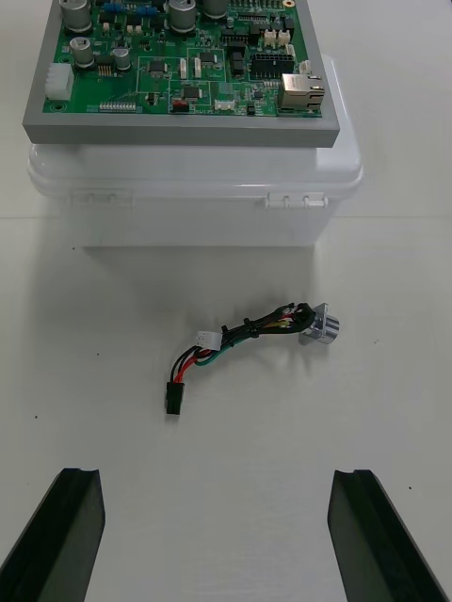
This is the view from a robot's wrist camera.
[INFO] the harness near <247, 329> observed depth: 31 centimeters
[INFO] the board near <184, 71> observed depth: 24 centimeters
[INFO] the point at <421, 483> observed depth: 29 centimeters
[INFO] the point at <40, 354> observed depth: 32 centimeters
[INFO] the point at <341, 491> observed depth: 10 centimeters
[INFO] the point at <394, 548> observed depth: 8 centimeters
